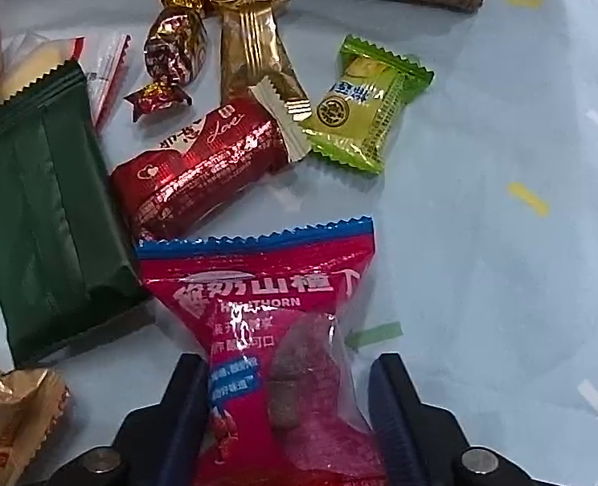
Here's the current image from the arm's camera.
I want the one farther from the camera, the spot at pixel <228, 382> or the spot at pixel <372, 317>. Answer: The spot at pixel <372, 317>.
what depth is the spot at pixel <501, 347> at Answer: About 12.5 centimeters.
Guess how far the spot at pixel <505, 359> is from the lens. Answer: About 12.4 centimeters.
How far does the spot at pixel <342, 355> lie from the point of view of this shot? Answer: About 11.7 centimeters.
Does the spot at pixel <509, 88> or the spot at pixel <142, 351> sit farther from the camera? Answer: The spot at pixel <509, 88>.
